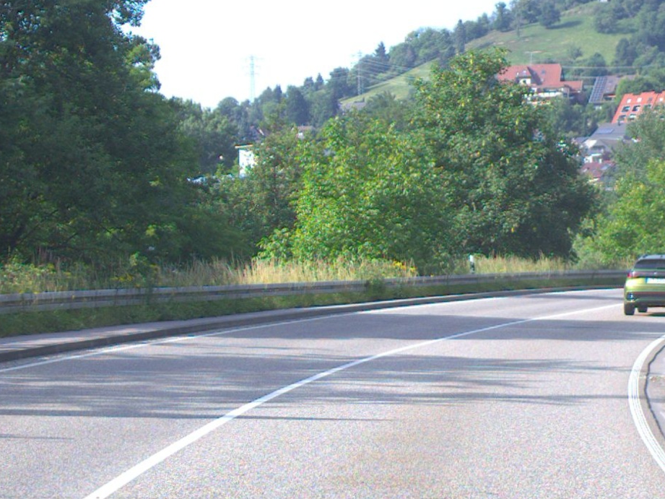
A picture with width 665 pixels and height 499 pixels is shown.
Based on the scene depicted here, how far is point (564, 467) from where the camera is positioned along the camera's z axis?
1830cm

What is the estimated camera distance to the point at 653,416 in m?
24.0

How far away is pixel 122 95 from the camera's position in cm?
5013

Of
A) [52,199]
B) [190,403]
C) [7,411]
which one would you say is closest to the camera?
[7,411]

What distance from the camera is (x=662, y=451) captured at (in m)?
20.0

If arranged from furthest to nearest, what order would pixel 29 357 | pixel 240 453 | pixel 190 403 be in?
pixel 29 357 → pixel 190 403 → pixel 240 453

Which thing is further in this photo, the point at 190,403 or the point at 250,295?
the point at 250,295

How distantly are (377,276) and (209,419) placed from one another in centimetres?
4344

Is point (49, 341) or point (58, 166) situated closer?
point (49, 341)

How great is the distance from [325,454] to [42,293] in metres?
20.9

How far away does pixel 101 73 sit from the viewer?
49652 mm

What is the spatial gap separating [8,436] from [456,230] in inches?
2204

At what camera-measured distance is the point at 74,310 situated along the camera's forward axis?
40.9 metres

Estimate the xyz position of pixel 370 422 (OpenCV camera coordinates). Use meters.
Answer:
(0.34, 1.57, 22.61)

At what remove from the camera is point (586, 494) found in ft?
53.7

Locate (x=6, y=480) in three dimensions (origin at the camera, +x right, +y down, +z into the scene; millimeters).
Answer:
(-2171, 1531, 16492)

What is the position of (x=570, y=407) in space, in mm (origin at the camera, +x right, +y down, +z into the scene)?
(2429, 1605, 25168)

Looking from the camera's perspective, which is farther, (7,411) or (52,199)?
(52,199)

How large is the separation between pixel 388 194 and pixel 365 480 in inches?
2206

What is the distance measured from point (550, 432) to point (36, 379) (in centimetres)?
801

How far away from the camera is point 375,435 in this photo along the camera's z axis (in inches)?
833

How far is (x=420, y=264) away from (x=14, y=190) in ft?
88.5

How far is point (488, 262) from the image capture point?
78.7 m
